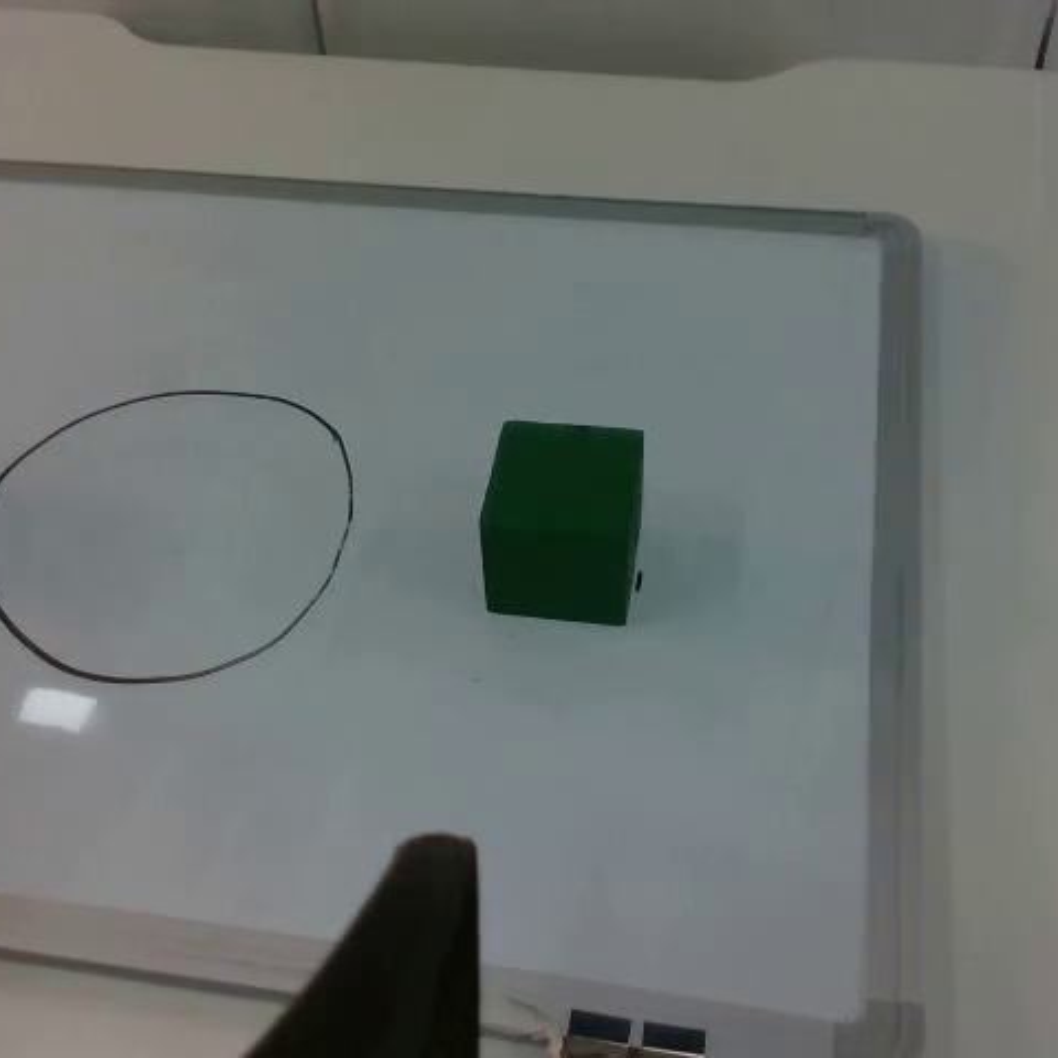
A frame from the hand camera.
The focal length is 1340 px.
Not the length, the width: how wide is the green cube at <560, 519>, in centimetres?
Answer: The green cube at <560, 519>: about 5.0 cm.
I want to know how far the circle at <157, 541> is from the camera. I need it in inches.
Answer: 19.8 in or so.
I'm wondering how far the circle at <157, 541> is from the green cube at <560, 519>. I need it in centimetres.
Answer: They're about 16.7 cm apart.
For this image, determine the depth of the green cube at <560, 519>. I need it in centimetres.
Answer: The green cube at <560, 519> sits about 42.7 cm away.
